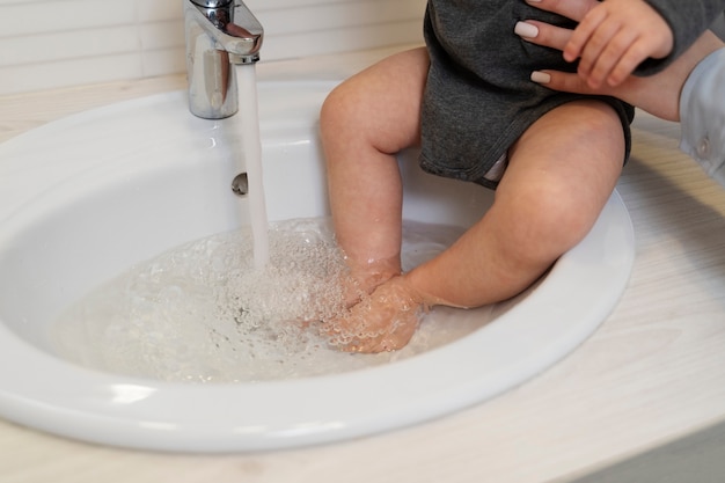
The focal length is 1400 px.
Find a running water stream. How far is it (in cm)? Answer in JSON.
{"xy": [253, 161], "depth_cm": 110.0}
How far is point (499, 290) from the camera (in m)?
1.016
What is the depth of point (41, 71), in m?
1.220
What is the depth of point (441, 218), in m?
1.216
